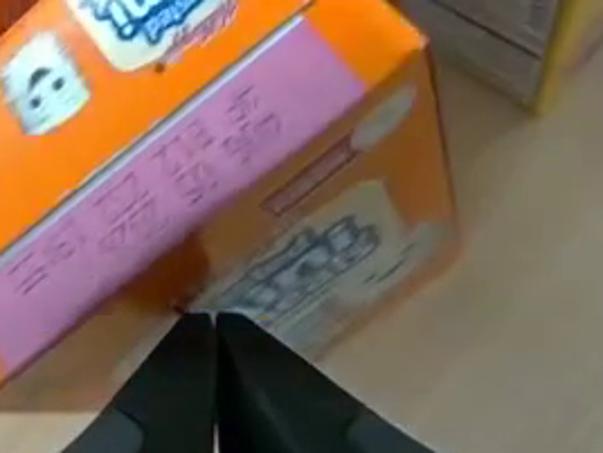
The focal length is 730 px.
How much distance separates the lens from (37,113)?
85mm

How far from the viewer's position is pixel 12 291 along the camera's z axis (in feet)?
0.273

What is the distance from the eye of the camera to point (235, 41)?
3.20 inches

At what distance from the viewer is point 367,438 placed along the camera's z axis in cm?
7.1

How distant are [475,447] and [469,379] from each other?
0.053ft

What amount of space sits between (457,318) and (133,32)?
13.3 centimetres

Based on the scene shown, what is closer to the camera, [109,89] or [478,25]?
[109,89]

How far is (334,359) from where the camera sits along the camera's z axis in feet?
0.652

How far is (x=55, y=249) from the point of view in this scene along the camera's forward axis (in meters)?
0.083

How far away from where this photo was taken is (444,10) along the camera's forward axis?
175mm

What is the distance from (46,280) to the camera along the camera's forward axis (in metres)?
0.083

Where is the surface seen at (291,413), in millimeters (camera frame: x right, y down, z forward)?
(-1, 19, 75)

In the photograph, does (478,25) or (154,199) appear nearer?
(154,199)

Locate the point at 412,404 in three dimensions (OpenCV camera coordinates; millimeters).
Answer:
(27, 45, 194)

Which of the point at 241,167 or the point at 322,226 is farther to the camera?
the point at 322,226

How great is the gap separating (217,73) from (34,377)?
43mm

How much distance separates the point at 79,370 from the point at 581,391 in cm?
13.3

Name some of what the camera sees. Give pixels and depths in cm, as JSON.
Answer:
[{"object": "orange-pink cardboard cereal boxes", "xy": [172, 149], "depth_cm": 8.1}]
